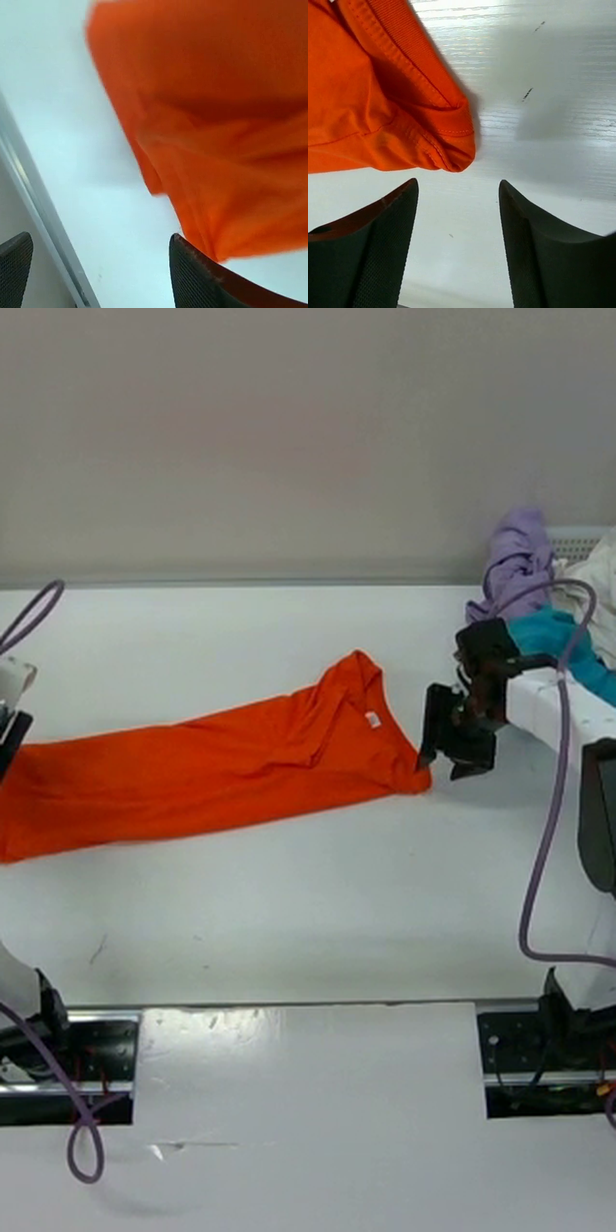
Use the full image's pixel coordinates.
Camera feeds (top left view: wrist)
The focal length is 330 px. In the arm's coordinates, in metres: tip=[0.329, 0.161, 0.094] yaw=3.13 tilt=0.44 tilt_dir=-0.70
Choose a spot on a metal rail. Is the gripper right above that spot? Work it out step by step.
Metal rail: at (25, 186)
Spot straight below the gripper: (144, 162)
Gap right in the picture: about -0.105 m
Gap up in the picture: about -0.049 m
Picture right, in the arm's axes = (cos(yaw), sin(yaw)) = (cos(3.13), sin(3.13)) = (-1.000, 0.012)
Picture up, in the arm's axes = (-sin(yaw), cos(yaw)) = (-0.012, -1.000)
Move = gap right * picture right + gap up * picture up = -0.105 * (-1.000, 0.012) + (-0.049) * (-0.012, -1.000) = (0.106, 0.048) m
Goal = tip + move = (0.329, 0.161) + (0.106, 0.048) = (0.435, 0.209) m
Length of the move = sqrt(0.106^2 + 0.048^2) = 0.116 m
Lined up (within 0.02 m)? 0.116 >= 0.02, so no
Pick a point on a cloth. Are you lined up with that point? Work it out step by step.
Cloth: at (260, 133)
Spot straight below the gripper: (144, 162)
Gap right in the picture: about 0.063 m
Gap up in the picture: about 0.030 m
Picture right, in the arm's axes = (cos(yaw), sin(yaw)) = (cos(3.13), sin(3.13)) = (-1.000, 0.012)
Picture up, in the arm's axes = (-sin(yaw), cos(yaw)) = (-0.012, -1.000)
Move = gap right * picture right + gap up * picture up = 0.063 * (-1.000, 0.012) + 0.030 * (-0.012, -1.000) = (-0.063, -0.029) m
Goal = tip + move = (0.329, 0.161) + (-0.063, -0.029) = (0.266, 0.132) m
Length of the move = sqrt((-0.063)^2 + (-0.029)^2) = 0.069 m
Lined up (within 0.02 m)? 0.069 >= 0.02, so no
